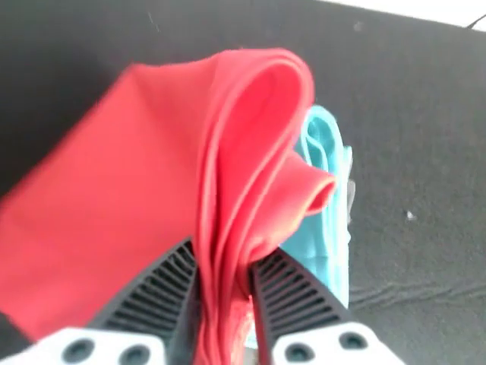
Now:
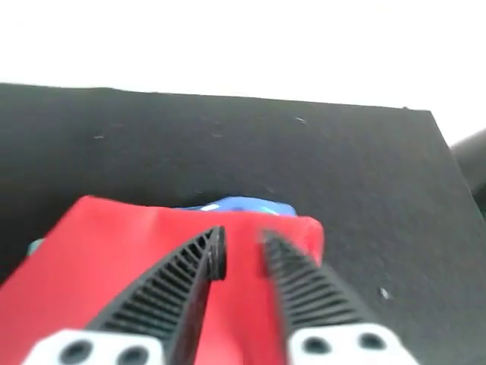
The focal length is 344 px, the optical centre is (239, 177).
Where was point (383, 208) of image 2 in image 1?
[425, 137]
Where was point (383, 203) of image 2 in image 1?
[426, 132]
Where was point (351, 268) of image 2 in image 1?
[382, 187]
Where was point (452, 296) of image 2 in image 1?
[473, 227]
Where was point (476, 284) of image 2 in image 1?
out of view
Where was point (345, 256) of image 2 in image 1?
[379, 177]
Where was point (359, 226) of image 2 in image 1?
[398, 151]
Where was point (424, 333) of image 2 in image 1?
[438, 254]
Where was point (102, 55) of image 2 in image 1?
out of view
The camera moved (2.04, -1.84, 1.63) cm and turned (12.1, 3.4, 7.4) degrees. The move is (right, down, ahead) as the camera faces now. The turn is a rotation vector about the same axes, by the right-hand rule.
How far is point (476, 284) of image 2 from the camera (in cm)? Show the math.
In image 1: out of view, so can't triangulate
Depth ~ 33.7 cm
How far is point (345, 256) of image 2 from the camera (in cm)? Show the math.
In image 1: (379, 177)
Lens distortion: small
Corrected for the turn = (379, 177) rotated by (-12.1, -3.4, -7.4) degrees = (361, 233)
Parallax in y = 233 - 256 = -23 px
Pixels from centre = 233 - 177 = 56 px
Depth = (focal length * move down - pixels from centre * move ahead) / parallax = (344 * (-1.84) - 56 * 1.63) / (-23) = (-632.96 - 91.28) / (-23) = -724.24 / (-23) = 31.5 cm
